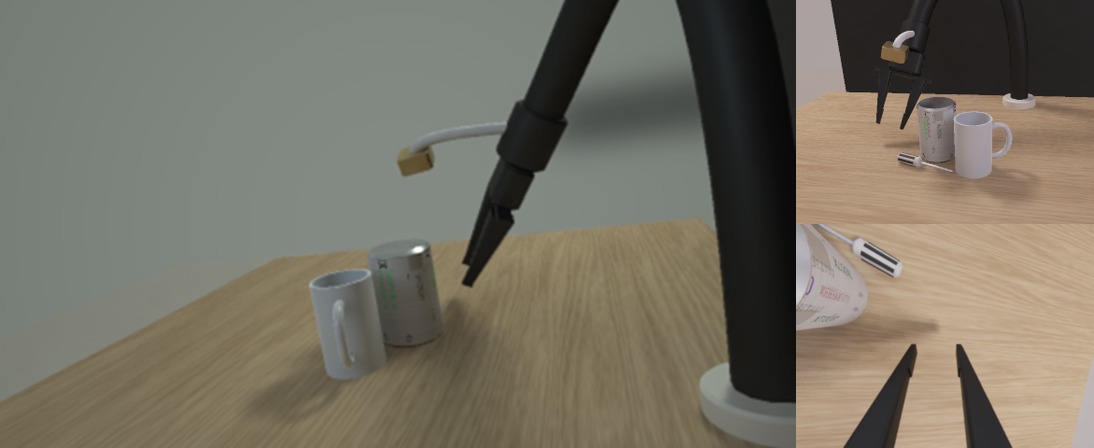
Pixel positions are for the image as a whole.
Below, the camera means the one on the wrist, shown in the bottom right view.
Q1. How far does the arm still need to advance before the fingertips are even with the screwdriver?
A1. 4.8 centimeters

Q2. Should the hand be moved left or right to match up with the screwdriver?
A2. Left

